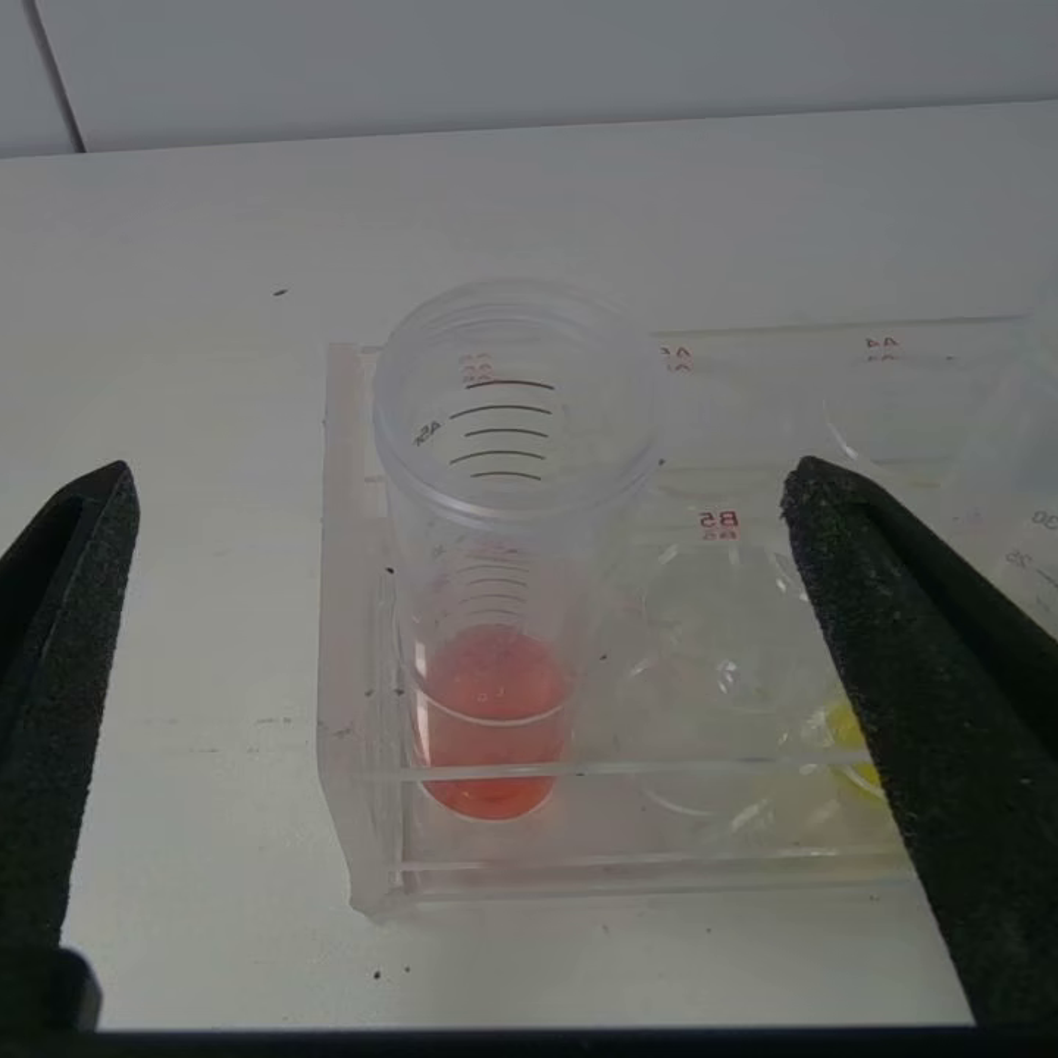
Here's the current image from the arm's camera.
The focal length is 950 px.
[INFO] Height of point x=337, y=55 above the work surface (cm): 3.0
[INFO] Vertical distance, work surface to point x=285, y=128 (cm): 0.0
